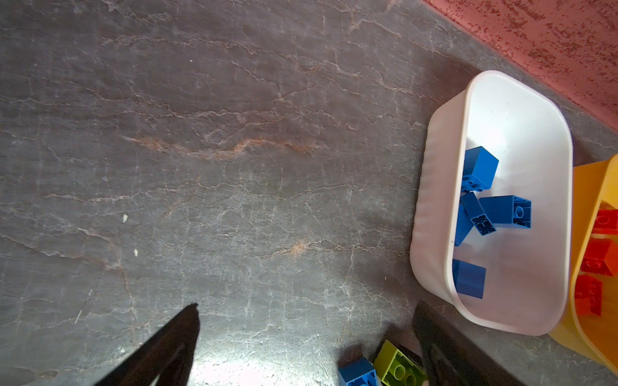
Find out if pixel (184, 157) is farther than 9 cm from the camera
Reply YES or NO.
YES
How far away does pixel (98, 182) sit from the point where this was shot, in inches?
Maybe 7.3 in.
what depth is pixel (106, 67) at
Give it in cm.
I'd say 19.5 cm.
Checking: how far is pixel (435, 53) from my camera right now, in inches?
About 11.9 in from the camera.
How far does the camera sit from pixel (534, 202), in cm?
27.1 cm or so.
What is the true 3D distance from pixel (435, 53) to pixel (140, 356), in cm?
They're about 39.9 cm apart.
